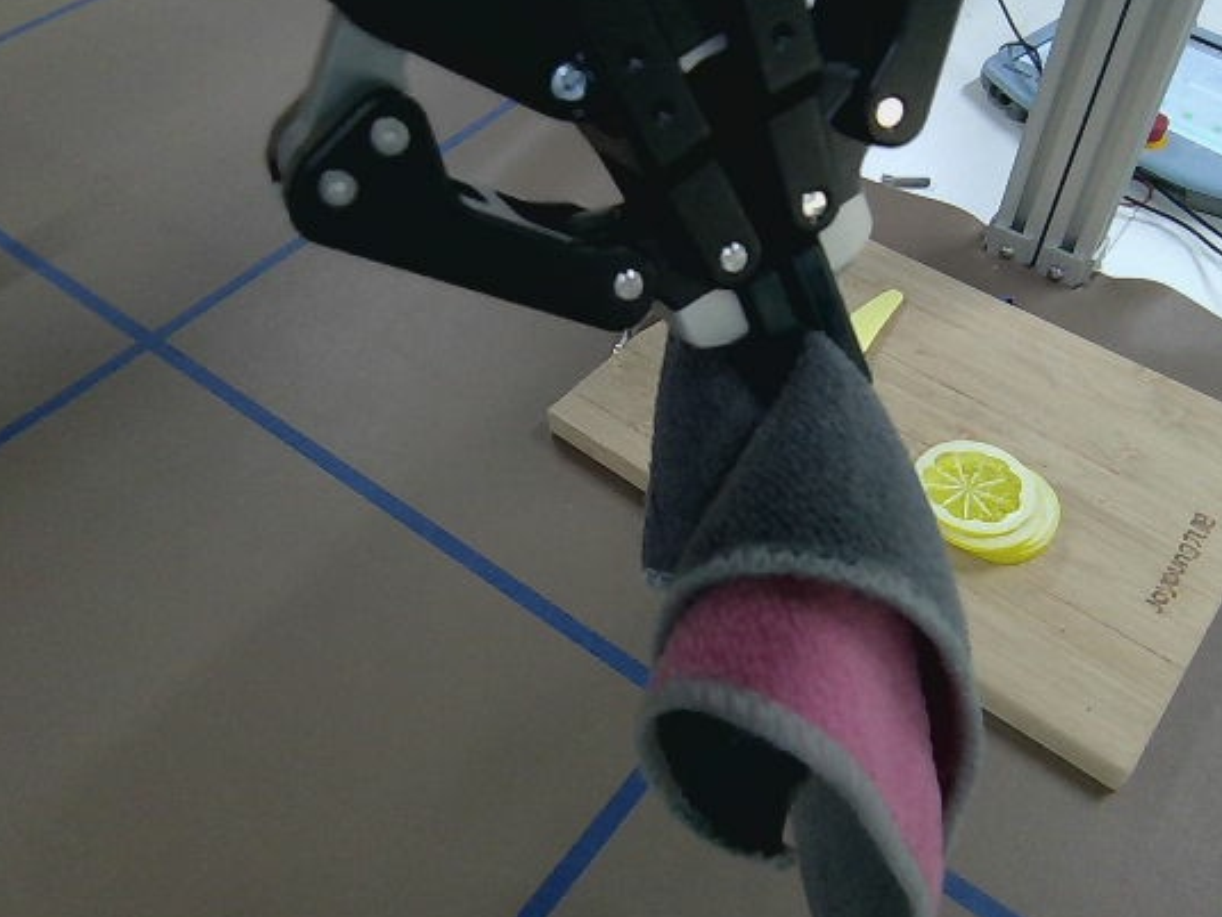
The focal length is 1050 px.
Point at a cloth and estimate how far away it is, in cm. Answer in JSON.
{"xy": [810, 703], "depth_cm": 16.1}
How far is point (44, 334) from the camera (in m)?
0.633
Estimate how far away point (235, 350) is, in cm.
62.4
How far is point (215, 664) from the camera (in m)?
0.488
